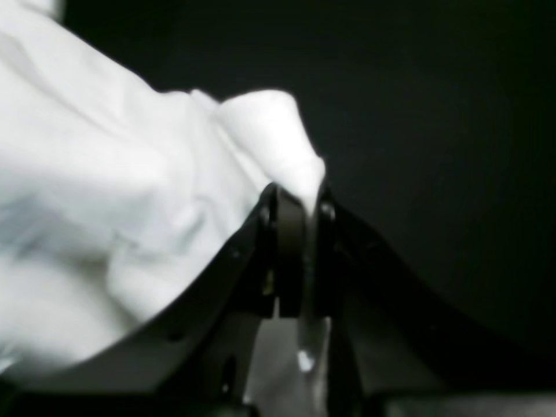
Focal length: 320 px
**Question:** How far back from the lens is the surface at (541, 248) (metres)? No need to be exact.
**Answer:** Somewhere near 0.23 metres.

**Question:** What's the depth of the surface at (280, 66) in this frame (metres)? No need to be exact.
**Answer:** 0.27 metres or so.

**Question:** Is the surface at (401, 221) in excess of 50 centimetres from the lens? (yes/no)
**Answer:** No

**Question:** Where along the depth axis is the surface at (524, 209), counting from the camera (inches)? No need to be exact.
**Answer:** Estimated at 9 inches.

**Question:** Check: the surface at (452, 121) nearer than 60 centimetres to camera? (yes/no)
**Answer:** Yes

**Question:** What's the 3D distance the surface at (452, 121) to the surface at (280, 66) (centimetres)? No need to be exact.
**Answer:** I'd say 15 centimetres.

